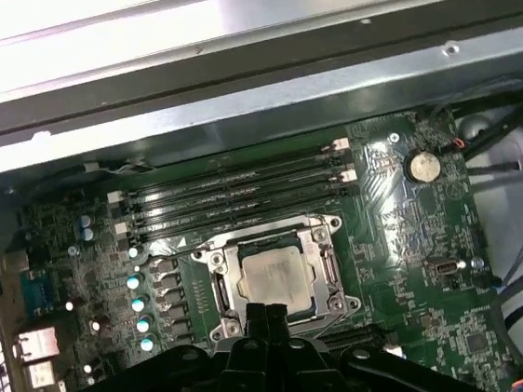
Estimate the distance from the camera to the coin battery. Give it in centimeters.
24.3 cm
Planning a pinch grasp on the coin battery: how wide is it? Give it in centimeters.
2.3 cm
